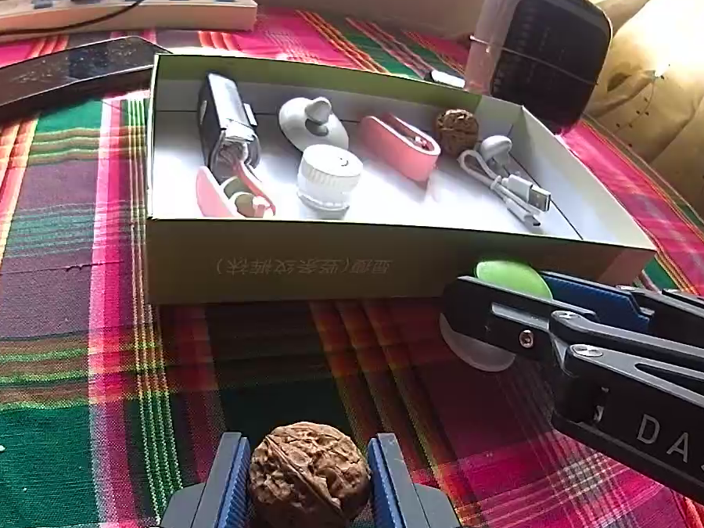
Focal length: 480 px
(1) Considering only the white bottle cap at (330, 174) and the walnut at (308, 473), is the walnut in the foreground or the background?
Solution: the foreground
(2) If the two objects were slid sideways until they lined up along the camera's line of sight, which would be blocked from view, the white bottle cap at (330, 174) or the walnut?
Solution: the white bottle cap
